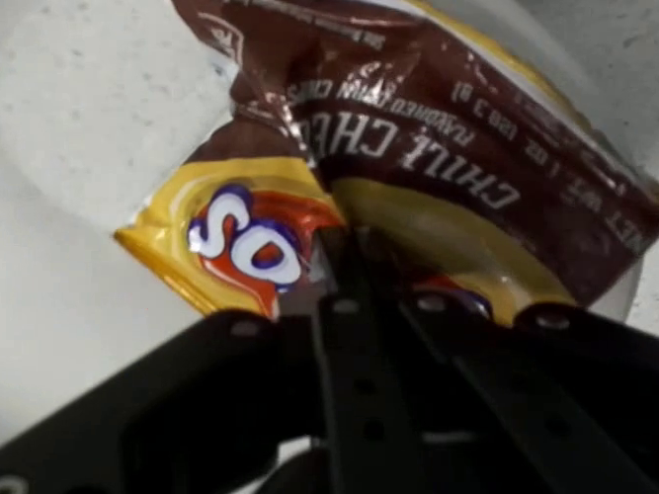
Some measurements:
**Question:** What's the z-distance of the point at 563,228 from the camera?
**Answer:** 0.174 metres.

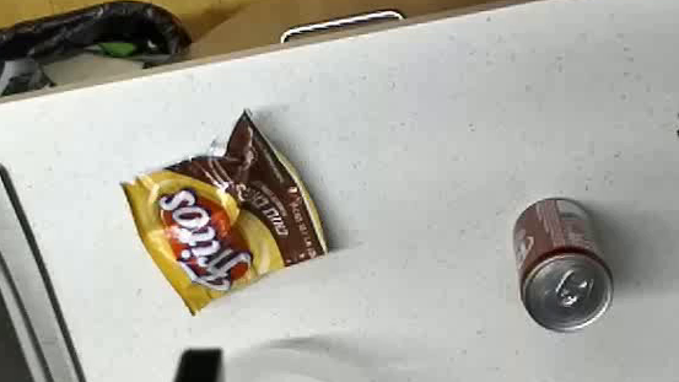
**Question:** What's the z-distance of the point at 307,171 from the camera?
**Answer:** 0.668 metres.

